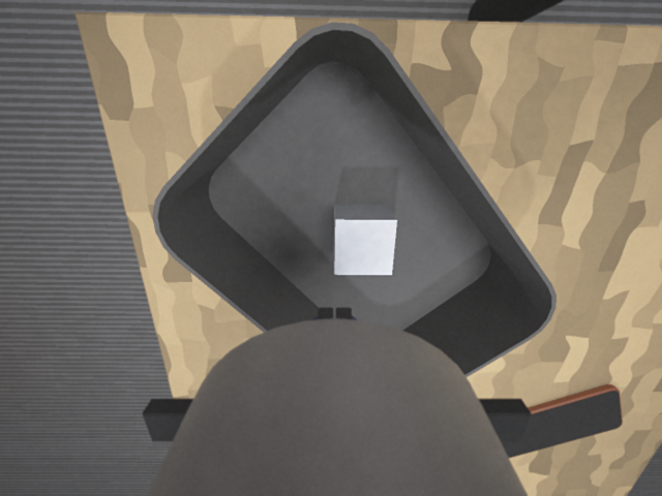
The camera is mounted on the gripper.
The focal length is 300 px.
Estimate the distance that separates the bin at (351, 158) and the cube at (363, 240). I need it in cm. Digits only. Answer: 6.9
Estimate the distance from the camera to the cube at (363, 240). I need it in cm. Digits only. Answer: 22.1
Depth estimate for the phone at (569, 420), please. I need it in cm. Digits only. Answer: 35.3
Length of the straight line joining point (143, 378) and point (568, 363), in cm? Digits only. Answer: 131.9
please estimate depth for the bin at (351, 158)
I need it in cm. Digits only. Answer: 24.1
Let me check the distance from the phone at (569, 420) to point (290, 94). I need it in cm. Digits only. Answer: 45.9
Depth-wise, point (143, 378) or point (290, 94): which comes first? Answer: point (290, 94)
